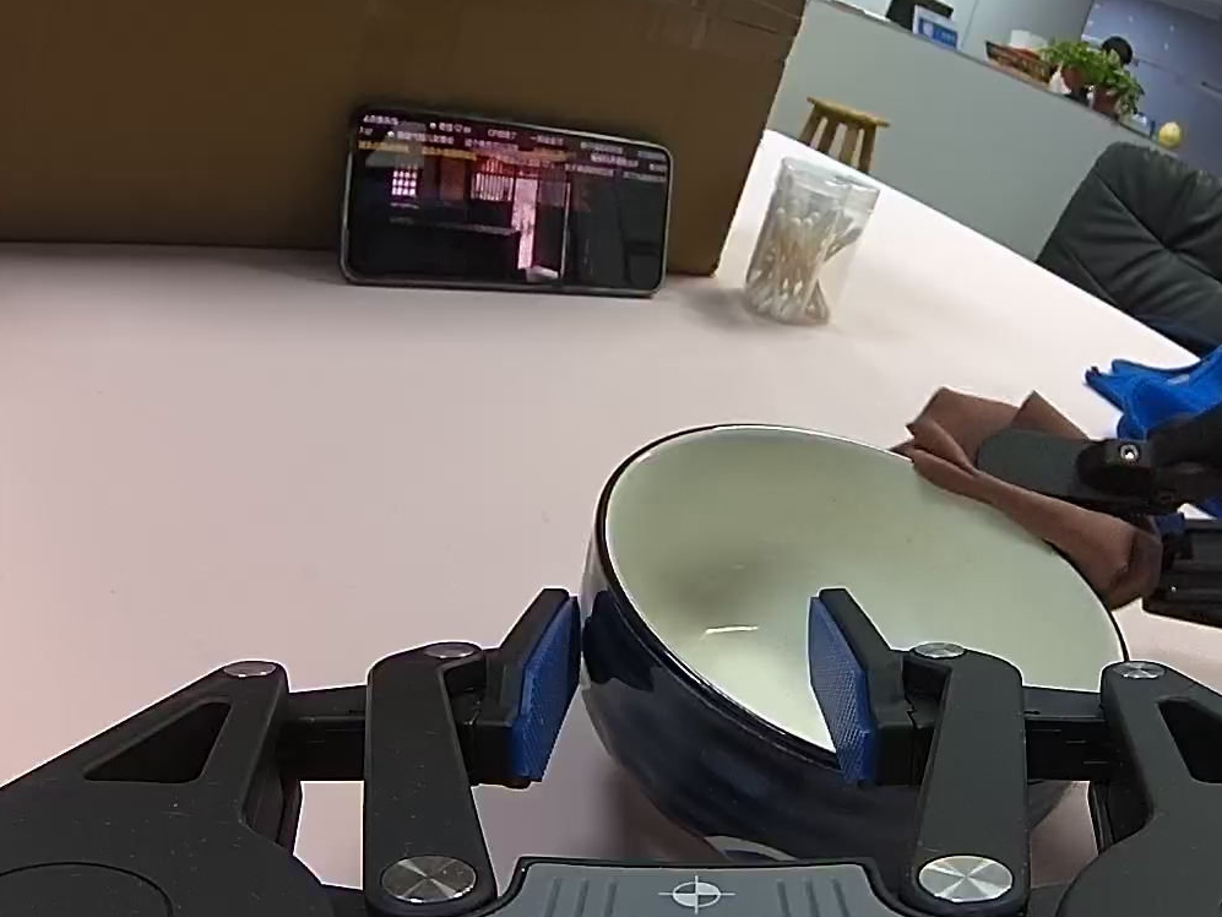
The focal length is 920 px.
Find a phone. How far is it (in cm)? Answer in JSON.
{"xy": [450, 197], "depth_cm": 35.5}
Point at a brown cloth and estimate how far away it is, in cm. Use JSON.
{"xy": [1111, 552], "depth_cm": 19.5}
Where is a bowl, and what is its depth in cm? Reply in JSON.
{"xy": [722, 530], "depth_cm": 18.2}
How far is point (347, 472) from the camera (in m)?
0.230
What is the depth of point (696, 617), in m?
0.174
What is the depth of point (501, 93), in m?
0.361
